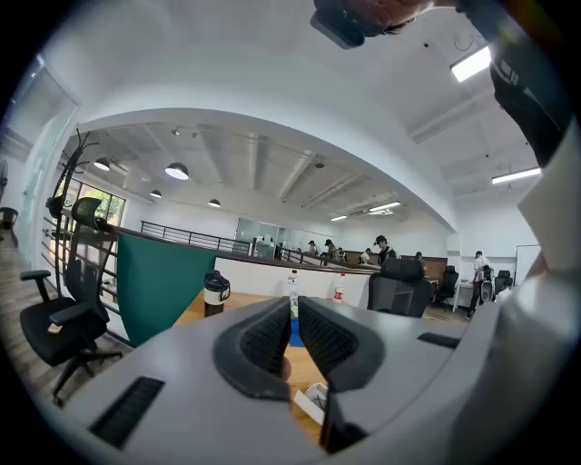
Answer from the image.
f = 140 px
How far is it from point (379, 193) over to point (395, 239)?
A: 3.5 metres
B: 1.7 metres
C: 14.4 metres
D: 7.0 metres
Answer: B
I'm trying to figure out how much farther back point (411, 227) is than point (237, 258). Any idea?
A: 1.5 metres
B: 2.9 metres
Answer: B
How far away does point (393, 150) sit from the point where this was shot?
A: 2.8 metres
B: 1.5 metres
Answer: B
Depth ordering question: point (251, 260) in front of point (379, 193) relative to the camera?
A: No
B: Yes
Answer: B
From the camera, how far is point (395, 239)?
A: 4.1 metres
B: 0.9 metres
C: 2.0 metres
Answer: A
Tell me the distance from the viewpoint to point (362, 201).
A: 2.1 metres
B: 4.4 metres
Answer: B
Distance from point (251, 260) to point (362, 201)?
A: 8.0 metres
B: 2.7 metres
C: 4.7 metres
D: 1.6 metres
Answer: C
